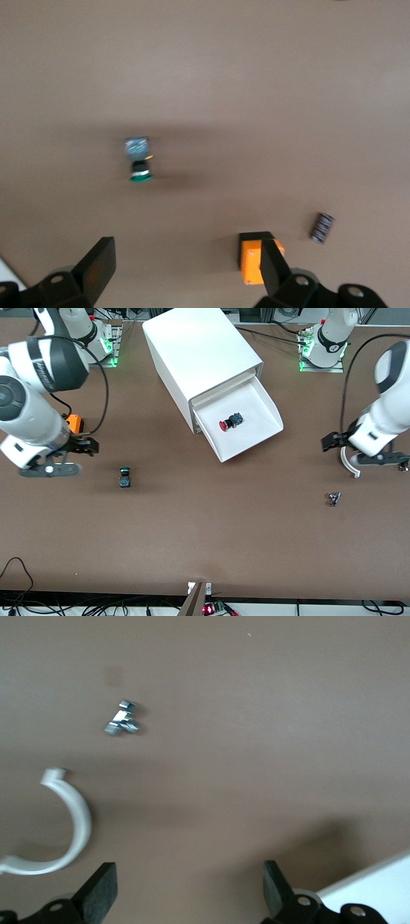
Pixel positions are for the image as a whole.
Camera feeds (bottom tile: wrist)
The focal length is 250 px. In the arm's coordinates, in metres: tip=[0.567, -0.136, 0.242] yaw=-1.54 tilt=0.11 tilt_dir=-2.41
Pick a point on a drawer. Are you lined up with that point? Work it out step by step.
Drawer: pixel (378, 885)
Spot straight below the gripper: (190, 786)
Offset right in the image ≈ 0.214 m
Offset up in the image ≈ -0.093 m
Image right, in the arm's axes = (cos(yaw), sin(yaw)) = (cos(-1.54), sin(-1.54)) = (0.031, -1.000)
Image up, in the arm's axes = (-sin(yaw), cos(yaw)) = (1.000, 0.031)
Move = offset right × image right + offset up × image up = 0.214 × (0.031, -1.000) + (-0.093) × (1.000, 0.031) = (-0.086, -0.217) m
New position = tip + move = (0.567, -0.136) + (-0.086, -0.217) = (0.481, -0.353) m
Distance to move = √((-0.086)² + (-0.217)²) = 0.233 m
Lined up (within 0.02 m)? 0.233 ≥ 0.02, so no
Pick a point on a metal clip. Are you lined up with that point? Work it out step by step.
Metal clip: pixel (122, 719)
Spot straight below the gripper: (190, 786)
Offset right in the image ≈ -0.096 m
Offset up in the image ≈ 0.107 m
Image right, in the arm's axes = (cos(yaw), sin(yaw)) = (cos(-1.54), sin(-1.54)) = (0.031, -1.000)
Image up, in the arm's axes = (-sin(yaw), cos(yaw)) = (1.000, 0.031)
Move = offset right × image right + offset up × image up = -0.096 × (0.031, -1.000) + 0.107 × (1.000, 0.031) = (0.104, 0.099) m
New position = tip + move = (0.567, -0.136) + (0.104, 0.099) = (0.671, -0.037) m
Distance to move = √(0.104² + 0.099²) = 0.144 m
Lined up (within 0.02 m)? 0.144 ≥ 0.02, so no
